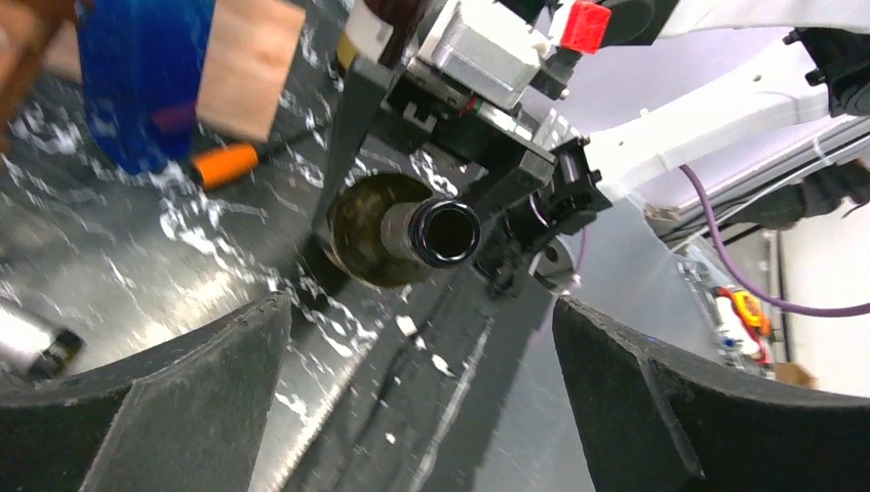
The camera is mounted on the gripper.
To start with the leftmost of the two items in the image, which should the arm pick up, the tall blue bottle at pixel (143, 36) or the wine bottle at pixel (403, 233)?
the tall blue bottle
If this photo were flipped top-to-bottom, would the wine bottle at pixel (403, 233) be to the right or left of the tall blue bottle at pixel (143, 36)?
right
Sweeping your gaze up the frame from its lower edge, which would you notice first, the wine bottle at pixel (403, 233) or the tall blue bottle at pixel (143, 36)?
the wine bottle
